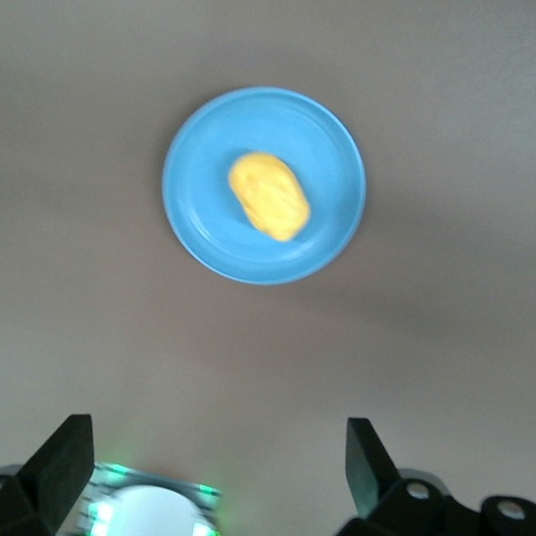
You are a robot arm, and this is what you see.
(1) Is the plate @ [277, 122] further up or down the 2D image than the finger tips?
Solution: up
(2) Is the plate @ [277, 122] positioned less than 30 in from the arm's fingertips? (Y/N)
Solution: Y
